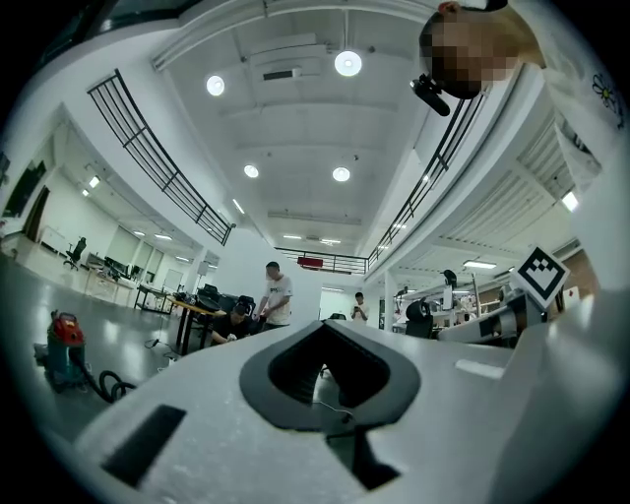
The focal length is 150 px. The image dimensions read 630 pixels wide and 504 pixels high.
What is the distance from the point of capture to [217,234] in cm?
487.1

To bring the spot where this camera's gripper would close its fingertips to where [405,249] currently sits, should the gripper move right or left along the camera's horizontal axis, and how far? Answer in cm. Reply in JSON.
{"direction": "right", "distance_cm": 181.6}

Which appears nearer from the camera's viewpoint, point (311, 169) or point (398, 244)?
point (398, 244)

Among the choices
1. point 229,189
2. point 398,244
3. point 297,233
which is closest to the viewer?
point 398,244

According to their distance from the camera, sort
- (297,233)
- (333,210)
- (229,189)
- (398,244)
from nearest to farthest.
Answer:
(398,244) < (229,189) < (333,210) < (297,233)

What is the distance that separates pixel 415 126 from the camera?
8.236ft

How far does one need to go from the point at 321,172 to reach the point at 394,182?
2666mm

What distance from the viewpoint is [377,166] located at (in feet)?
14.837

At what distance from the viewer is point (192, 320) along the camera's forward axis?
63.18 inches

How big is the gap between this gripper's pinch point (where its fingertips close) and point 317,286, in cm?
458.2

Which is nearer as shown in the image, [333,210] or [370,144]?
[370,144]

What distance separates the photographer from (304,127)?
3.781 meters

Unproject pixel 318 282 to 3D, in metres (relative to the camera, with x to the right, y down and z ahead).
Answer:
(-0.013, 1.011, 4.633)

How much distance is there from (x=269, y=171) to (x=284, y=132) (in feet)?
5.938

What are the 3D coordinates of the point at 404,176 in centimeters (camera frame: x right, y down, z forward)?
(285.2, -246.7, 429.0)

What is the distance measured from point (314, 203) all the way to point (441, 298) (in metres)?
6.103

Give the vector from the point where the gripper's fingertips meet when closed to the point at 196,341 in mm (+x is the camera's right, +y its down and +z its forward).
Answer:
(-2349, 1690, 1988)

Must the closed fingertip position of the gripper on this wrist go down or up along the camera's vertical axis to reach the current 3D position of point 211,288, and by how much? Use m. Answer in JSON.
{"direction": "down", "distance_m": 0.778}

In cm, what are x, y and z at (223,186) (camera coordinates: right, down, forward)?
(-385.3, -259.0, 517.3)

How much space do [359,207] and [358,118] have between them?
3.682 metres

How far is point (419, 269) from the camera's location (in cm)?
407.8

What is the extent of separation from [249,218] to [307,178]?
375.0 centimetres

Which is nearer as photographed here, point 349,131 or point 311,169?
point 349,131

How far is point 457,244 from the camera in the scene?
231.8 cm

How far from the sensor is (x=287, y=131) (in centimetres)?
393.1

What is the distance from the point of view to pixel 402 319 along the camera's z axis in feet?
9.321

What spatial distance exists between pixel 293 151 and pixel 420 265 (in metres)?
5.506
